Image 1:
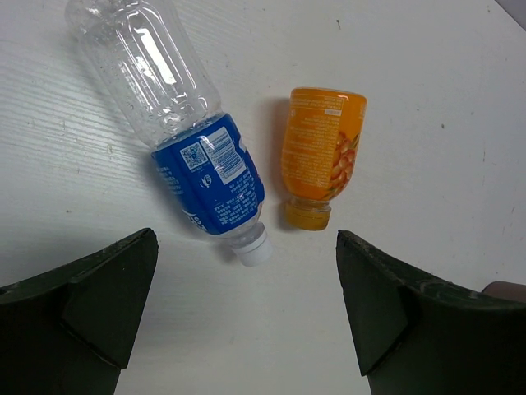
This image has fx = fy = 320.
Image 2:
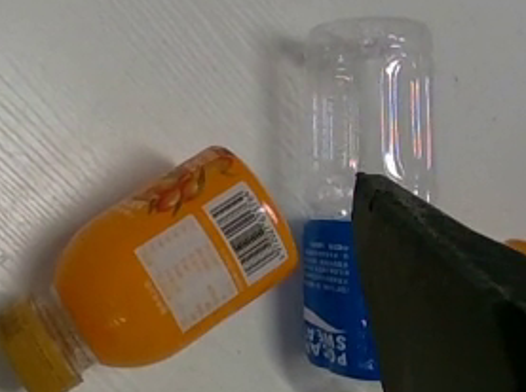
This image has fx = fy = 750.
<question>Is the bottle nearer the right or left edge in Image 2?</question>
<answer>left</answer>
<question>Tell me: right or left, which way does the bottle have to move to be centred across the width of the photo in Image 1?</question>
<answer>right</answer>
